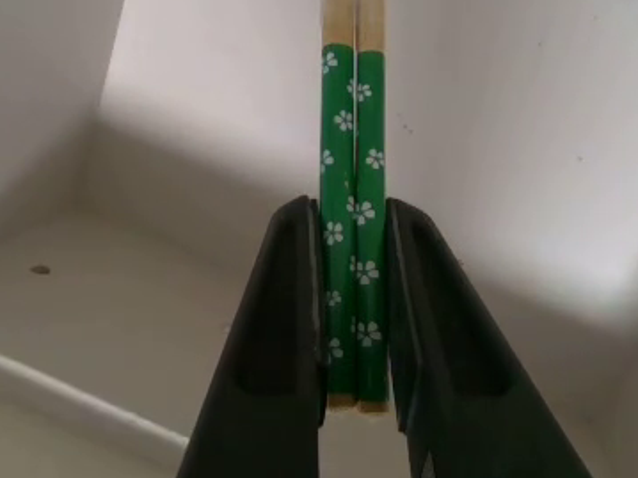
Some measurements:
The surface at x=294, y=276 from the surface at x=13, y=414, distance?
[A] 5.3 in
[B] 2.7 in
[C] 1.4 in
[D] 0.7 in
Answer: [A] 5.3 in
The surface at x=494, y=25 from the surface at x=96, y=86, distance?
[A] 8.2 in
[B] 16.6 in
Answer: [A] 8.2 in
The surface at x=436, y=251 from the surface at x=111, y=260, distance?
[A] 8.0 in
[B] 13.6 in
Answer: [A] 8.0 in
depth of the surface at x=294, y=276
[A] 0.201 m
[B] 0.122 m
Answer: [B] 0.122 m
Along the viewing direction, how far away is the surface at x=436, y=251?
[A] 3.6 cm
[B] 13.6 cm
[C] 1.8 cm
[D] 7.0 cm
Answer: [B] 13.6 cm
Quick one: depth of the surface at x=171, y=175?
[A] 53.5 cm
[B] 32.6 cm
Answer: [B] 32.6 cm
